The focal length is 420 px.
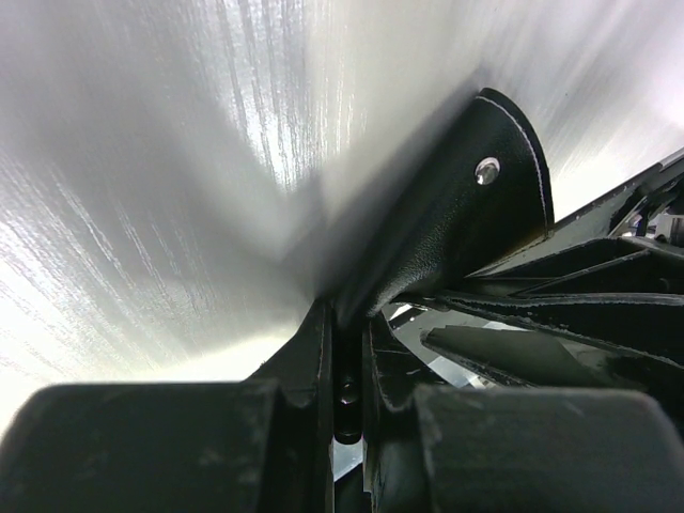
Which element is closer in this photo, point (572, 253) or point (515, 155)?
point (515, 155)

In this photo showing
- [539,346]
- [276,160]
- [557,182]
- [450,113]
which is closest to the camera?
[276,160]

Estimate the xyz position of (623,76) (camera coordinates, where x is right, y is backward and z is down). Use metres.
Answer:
(0.103, -0.153, -0.067)

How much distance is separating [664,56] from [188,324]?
0.198 meters

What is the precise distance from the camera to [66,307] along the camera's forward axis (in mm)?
80

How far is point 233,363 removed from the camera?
0.144m

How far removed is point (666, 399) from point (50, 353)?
0.562 ft

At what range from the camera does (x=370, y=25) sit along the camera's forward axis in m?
0.072

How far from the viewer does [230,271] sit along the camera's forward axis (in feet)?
0.337

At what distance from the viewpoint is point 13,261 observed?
6.6cm

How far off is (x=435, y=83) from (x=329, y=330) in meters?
0.066

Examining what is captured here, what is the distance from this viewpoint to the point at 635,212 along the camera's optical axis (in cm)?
34.4

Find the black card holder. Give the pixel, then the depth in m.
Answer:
(460, 224), 0.124 m

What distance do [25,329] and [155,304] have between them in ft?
0.080

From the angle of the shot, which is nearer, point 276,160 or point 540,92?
point 276,160

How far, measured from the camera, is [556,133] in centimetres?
15.6

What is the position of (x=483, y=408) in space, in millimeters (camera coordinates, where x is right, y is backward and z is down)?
(11, -33, 12)

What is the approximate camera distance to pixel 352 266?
0.452 ft
